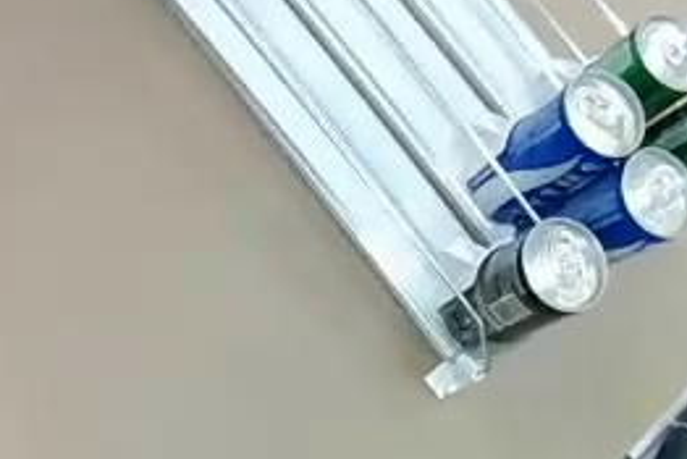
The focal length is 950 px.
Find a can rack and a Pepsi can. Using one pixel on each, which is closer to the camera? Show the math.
Can rack: pixel (357, 30), depth ~ 62.3 cm
Pepsi can: pixel (562, 148), depth ~ 50.4 cm
Depths: 50.4 < 62.3
Closer: Pepsi can
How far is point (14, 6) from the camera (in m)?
0.579
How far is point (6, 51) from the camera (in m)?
0.572
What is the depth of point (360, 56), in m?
0.619
